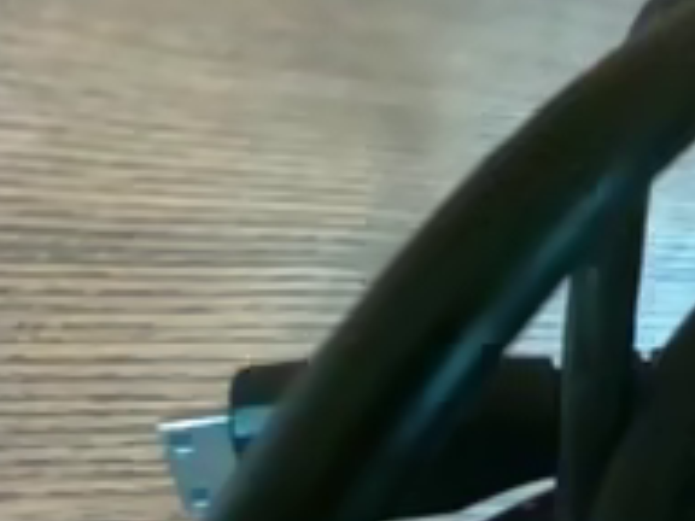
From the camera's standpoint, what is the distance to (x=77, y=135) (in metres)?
0.200

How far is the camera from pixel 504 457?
0.114m

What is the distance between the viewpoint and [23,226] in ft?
0.653

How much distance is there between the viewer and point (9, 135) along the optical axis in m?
0.196

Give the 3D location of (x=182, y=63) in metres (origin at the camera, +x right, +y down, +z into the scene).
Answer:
(-0.026, -0.033, 0.204)

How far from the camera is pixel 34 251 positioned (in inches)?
7.87

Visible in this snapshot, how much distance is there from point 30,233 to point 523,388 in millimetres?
108

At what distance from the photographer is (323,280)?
21.7 cm

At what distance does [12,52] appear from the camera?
0.640 feet

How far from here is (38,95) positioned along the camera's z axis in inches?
7.76

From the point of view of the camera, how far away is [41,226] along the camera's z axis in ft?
0.656

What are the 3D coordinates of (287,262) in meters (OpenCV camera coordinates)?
(-0.009, 0.000, 0.214)

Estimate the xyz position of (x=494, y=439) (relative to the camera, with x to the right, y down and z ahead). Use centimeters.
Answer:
(1.4, 1.7, 11.4)

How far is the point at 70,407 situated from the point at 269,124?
0.056 m

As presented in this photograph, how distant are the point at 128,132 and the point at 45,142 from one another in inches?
0.50
